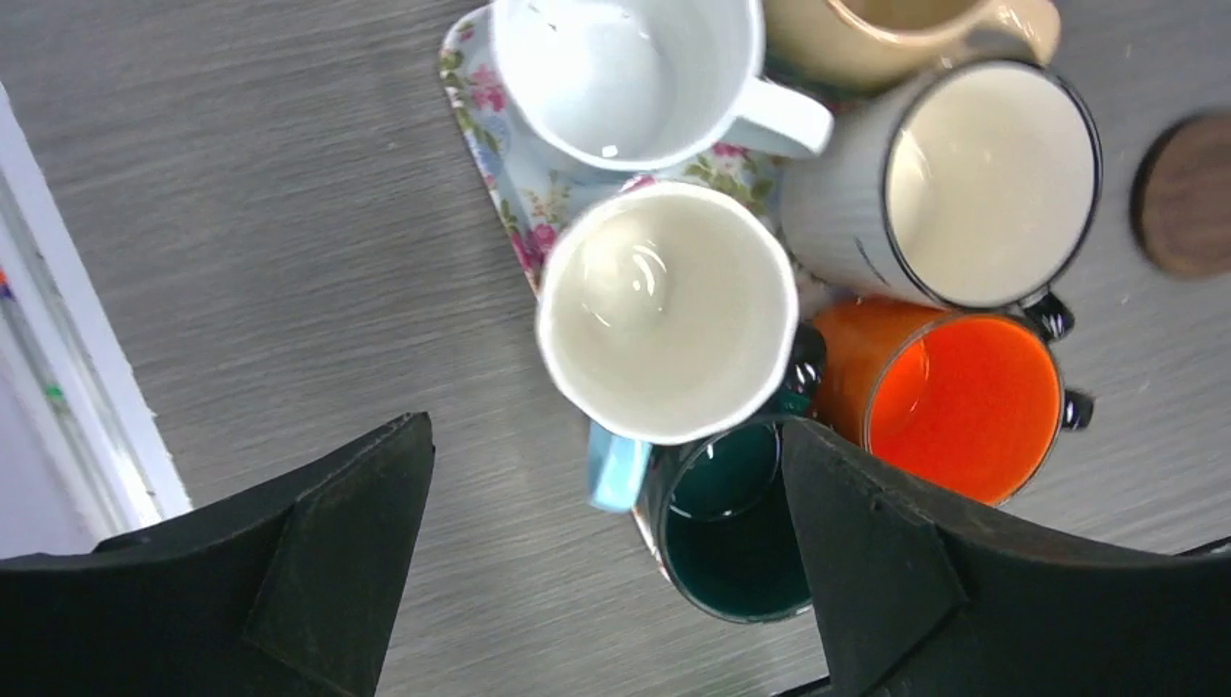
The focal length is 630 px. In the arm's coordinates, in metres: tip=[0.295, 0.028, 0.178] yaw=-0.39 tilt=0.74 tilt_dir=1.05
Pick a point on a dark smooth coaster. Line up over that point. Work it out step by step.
Dark smooth coaster: pixel (1182, 192)
Going straight down, the gripper lands at: (589, 386)
Error right in the image ≈ 0.331 m
Error up in the image ≈ 0.076 m
Image right, in the arm's axes = (cos(yaw), sin(yaw)) = (cos(-0.39), sin(-0.39)) = (0.925, -0.380)
Image up, in the arm's axes = (-sin(yaw), cos(yaw)) = (0.380, 0.925)
Move = error right * image right + error up * image up = 0.331 * (0.925, -0.380) + 0.076 * (0.380, 0.925) = (0.335, -0.055) m
Goal = tip + move = (0.295, 0.028) + (0.335, -0.055) = (0.630, -0.027) m
Distance to move = sqrt(0.335^2 + (-0.055)^2) = 0.339 m
Lined up before moving (within 0.02 m)? 0.339 >= 0.02, so no
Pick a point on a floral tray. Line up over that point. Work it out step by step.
Floral tray: pixel (540, 196)
Going straight down, the gripper lands at: (589, 386)
Error right in the image ≈ -0.014 m
Error up in the image ≈ 0.069 m
Image right, in the arm's axes = (cos(yaw), sin(yaw)) = (cos(-0.39), sin(-0.39)) = (0.925, -0.380)
Image up, in the arm's axes = (-sin(yaw), cos(yaw)) = (0.380, 0.925)
Move = error right * image right + error up * image up = -0.014 * (0.925, -0.380) + 0.069 * (0.380, 0.925) = (0.013, 0.069) m
Goal = tip + move = (0.295, 0.028) + (0.013, 0.069) = (0.308, 0.097) m
Distance to move = sqrt(0.013^2 + 0.069^2) = 0.070 m
Lined up before moving (within 0.02 m)? 0.070 >= 0.02, so no
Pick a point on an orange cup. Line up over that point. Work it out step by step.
Orange cup: pixel (942, 392)
Going straight down, the gripper lands at: (589, 386)
Error right in the image ≈ 0.179 m
Error up in the image ≈ -0.024 m
Image right, in the arm's axes = (cos(yaw), sin(yaw)) = (cos(-0.39), sin(-0.39)) = (0.925, -0.380)
Image up, in the arm's axes = (-sin(yaw), cos(yaw)) = (0.380, 0.925)
Move = error right * image right + error up * image up = 0.179 * (0.925, -0.380) + (-0.024) * (0.380, 0.925) = (0.156, -0.090) m
Goal = tip + move = (0.295, 0.028) + (0.156, -0.090) = (0.451, -0.062) m
Distance to move = sqrt(0.156^2 + (-0.090)^2) = 0.180 m
Lined up before moving (within 0.02 m)? 0.180 >= 0.02, so no
